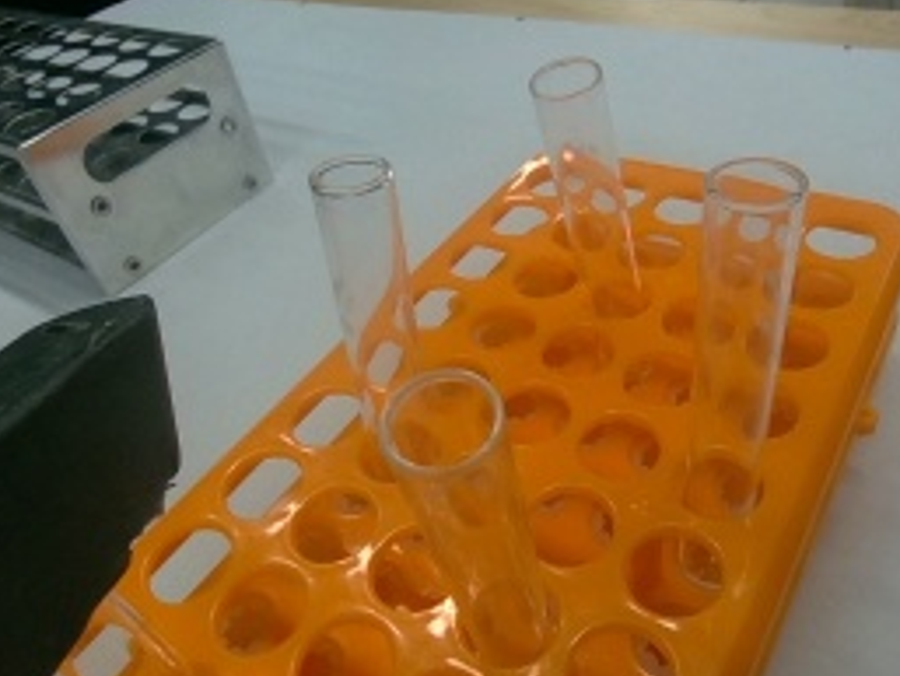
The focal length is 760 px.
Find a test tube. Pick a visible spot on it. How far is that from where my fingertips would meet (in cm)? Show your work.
Where the fingertips would meet: at (553, 369), depth ≈ 11.2 cm
Test tube: at (569, 89), depth ≈ 15.9 cm
Forward = object depth − fingertip depth = 15.9 − 11.2 = 4.7 cm
Right of the fingertips ≈ 0.7 cm
Down from the fingertips ≈ -5.6 cm
Distance = √(forward² + right² + down²) = √(4.7² + 0.7² + (-5.6)²) = 7.3 cm
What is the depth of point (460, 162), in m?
0.367
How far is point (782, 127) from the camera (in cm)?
34.5
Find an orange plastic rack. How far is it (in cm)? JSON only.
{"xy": [288, 607], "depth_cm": 15.5}
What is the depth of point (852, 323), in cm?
18.1
